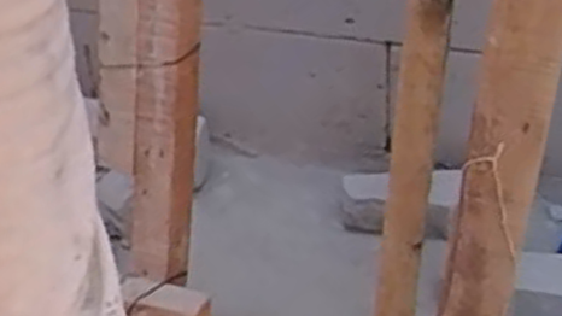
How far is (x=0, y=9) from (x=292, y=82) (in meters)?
0.884

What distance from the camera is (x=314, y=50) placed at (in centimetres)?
113.8

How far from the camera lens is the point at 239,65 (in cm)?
117.8

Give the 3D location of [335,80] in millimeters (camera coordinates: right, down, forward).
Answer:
(75, -105, 1153)

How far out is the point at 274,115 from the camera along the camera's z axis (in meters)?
1.202

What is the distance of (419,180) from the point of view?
80.2 cm

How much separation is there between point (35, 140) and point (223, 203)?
931 mm

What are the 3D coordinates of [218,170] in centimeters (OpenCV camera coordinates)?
(-9.1, 1.9, 126.8)

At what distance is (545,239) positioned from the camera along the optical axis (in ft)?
3.804

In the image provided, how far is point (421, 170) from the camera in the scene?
2.619ft

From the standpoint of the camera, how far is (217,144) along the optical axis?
1.281m

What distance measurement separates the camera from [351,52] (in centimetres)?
112.2

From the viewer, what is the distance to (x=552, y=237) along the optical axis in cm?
115.7

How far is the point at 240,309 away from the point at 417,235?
41.5 centimetres

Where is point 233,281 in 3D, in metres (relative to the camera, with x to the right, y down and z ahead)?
(-0.065, 0.171, 1.181)
